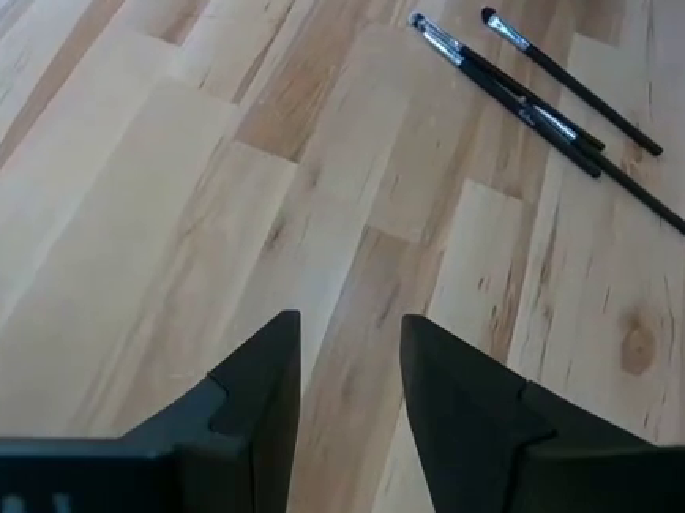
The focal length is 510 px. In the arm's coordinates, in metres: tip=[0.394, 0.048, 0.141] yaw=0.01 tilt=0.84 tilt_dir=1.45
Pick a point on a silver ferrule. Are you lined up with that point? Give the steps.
Silver ferrule: pixel (439, 38)
Where the gripper would land if it went straight down: (297, 430)
Gap right in the image ≈ 0.083 m
Gap up in the image ≈ 0.233 m
Image right, in the arm's axes = (cos(yaw), sin(yaw)) = (cos(0.01), sin(0.01)) = (1.000, 0.010)
Image up, in the arm's axes = (-sin(yaw), cos(yaw)) = (-0.010, 1.000)
Move = gap right × image right + gap up × image up = 0.083 × (1.000, 0.010) + 0.233 × (-0.010, 1.000) = (0.081, 0.234) m
Goal = tip + move = (0.394, 0.048) + (0.081, 0.234) = (0.475, 0.282) m
Distance to move = √(0.081² + 0.234²) = 0.248 m
Lined up (within 0.02 m)? 0.248 ≥ 0.02, so no
